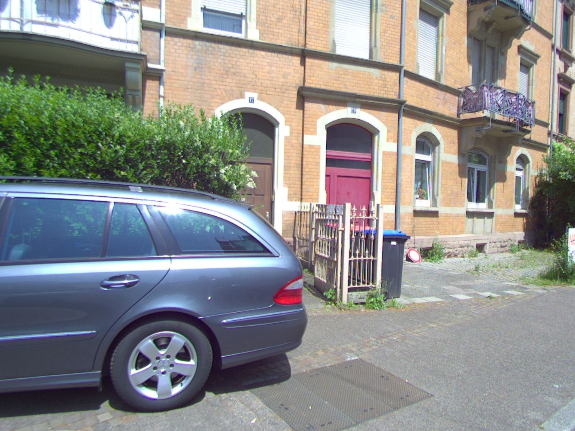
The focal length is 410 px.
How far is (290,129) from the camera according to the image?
30.4 feet

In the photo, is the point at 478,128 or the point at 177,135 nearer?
the point at 177,135

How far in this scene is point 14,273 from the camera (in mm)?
2513

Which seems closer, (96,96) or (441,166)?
(96,96)

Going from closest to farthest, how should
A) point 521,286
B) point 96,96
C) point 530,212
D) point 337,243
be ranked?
point 96,96
point 337,243
point 521,286
point 530,212

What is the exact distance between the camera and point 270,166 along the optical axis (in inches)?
368

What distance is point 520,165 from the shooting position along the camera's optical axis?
14668 millimetres

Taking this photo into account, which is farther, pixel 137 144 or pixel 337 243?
pixel 337 243

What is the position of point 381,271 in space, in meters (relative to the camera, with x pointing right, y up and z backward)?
(1.40, -0.79, -5.94)

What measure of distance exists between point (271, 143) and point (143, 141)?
4.94 meters

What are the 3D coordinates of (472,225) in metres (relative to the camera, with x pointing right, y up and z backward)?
(5.87, -0.31, -12.53)

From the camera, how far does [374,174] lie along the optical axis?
9.97 meters

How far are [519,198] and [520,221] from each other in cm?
120

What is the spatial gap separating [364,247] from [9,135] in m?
4.41

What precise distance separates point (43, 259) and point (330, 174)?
7.62 m

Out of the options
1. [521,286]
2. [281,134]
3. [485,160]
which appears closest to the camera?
[521,286]

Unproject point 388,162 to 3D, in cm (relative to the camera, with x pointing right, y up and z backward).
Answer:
(253, 126, -991)

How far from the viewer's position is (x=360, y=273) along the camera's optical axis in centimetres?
657

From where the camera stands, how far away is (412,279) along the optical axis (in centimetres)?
794

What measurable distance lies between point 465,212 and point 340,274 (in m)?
6.88

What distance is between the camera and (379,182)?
9926mm

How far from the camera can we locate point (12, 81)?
420cm

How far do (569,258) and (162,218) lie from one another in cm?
860
